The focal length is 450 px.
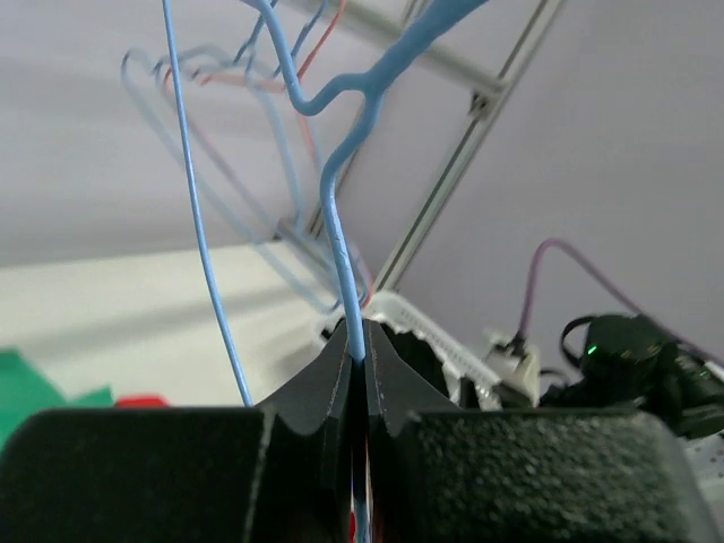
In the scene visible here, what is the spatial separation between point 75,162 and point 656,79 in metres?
0.891

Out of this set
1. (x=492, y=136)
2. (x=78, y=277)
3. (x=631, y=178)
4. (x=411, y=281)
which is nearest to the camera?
(x=78, y=277)

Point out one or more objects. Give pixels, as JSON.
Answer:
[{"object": "wire", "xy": [336, 227]}]

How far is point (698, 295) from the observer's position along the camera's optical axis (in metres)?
0.694

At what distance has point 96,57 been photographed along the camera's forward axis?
0.584 meters

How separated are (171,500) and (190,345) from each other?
2.242ft

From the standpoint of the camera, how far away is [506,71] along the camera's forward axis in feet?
2.402

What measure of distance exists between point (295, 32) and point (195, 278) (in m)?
0.462

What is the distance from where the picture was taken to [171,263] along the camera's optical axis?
31.45 inches

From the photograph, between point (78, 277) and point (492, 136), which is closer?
point (78, 277)

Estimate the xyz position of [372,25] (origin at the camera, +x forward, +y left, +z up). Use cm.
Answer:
(44.6, -0.8, 25.6)

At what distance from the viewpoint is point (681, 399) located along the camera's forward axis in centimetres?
38.7

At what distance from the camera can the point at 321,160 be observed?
3.320 ft

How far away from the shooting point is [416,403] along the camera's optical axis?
8.0 centimetres

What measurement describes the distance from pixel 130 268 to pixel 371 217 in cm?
53.8

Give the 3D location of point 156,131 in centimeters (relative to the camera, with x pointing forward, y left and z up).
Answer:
(70.7, 33.4, 23.5)

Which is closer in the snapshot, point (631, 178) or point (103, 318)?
point (103, 318)

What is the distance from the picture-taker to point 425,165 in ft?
3.136
